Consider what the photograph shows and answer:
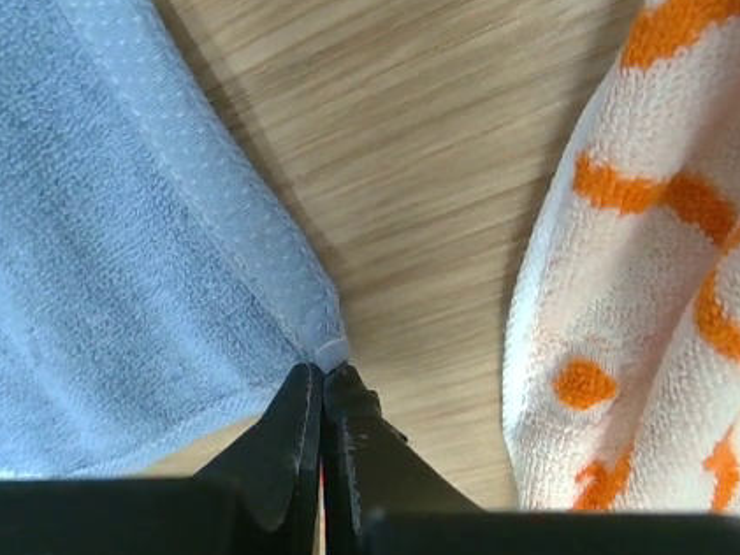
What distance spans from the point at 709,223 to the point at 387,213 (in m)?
0.059

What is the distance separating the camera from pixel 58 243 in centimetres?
14.6

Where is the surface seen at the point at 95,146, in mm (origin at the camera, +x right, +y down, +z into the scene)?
(-55, -26, 135)

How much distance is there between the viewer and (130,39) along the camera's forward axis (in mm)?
125

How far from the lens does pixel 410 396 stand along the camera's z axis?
15.8 cm

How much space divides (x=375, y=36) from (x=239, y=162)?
0.035m

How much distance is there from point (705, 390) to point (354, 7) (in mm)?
87

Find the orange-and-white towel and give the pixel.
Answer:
(721, 227)

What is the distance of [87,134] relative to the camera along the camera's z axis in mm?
134

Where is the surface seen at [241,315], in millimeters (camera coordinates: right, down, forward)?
(-28, 8, 148)

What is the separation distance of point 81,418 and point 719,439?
0.465 feet

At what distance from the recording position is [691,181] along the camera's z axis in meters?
0.123

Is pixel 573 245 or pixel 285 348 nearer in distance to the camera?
pixel 573 245

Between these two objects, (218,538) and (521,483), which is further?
(521,483)

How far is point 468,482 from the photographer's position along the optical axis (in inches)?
6.64

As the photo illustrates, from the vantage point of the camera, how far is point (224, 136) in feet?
0.433

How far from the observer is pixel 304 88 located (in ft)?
0.416

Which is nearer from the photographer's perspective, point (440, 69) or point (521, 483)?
point (440, 69)
